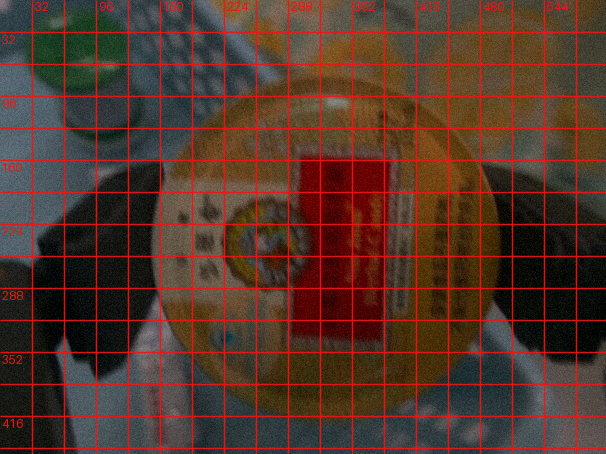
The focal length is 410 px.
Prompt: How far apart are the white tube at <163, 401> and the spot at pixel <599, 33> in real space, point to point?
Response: I'd say 0.207 metres.

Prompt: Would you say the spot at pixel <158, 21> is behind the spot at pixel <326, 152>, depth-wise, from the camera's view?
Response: Yep

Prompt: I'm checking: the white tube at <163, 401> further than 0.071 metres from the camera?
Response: Yep

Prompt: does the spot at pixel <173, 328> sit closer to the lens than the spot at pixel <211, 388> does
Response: Yep

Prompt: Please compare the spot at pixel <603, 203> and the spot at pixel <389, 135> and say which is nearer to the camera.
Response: It looks like the spot at pixel <389, 135> is nearer.

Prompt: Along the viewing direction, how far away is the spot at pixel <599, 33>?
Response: Approximately 0.145 metres.

